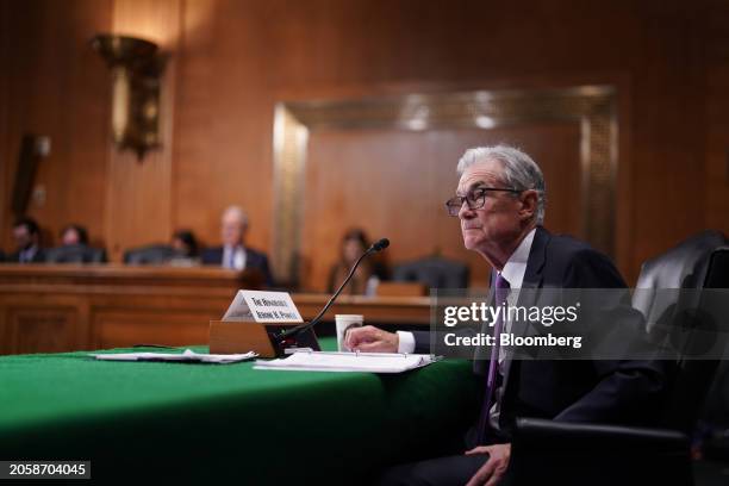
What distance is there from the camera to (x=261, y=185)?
7711mm

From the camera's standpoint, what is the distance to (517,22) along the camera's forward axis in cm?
711

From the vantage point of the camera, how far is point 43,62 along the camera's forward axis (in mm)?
8516

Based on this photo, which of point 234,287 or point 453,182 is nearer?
point 234,287

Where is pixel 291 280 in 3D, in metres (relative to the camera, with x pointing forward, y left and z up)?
(7.57, 0.63, -0.32)

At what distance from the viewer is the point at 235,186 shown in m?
7.80

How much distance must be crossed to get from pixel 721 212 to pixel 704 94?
901mm

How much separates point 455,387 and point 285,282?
5.54 meters

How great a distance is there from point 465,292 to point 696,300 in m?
4.47

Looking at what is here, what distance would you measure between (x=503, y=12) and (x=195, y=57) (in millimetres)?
2802

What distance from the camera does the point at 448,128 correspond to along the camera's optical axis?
286 inches

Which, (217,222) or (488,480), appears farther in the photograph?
(217,222)

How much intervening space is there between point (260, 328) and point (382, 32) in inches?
234

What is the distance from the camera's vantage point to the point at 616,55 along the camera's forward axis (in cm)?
682

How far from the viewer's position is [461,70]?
725 centimetres

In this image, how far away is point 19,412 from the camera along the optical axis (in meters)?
1.02

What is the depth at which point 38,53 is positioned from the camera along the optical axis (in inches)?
336

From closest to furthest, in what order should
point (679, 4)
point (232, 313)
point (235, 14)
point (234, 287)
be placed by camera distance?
point (232, 313) < point (234, 287) < point (679, 4) < point (235, 14)

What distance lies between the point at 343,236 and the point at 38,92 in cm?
350

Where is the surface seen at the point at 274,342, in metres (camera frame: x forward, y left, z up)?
(1.90, 0.19, -0.22)

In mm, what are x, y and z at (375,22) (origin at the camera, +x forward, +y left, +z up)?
(7516, -97, 1893)

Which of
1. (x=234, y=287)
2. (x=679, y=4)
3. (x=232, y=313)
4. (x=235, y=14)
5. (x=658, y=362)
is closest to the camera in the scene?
(x=658, y=362)

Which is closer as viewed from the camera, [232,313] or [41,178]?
[232,313]
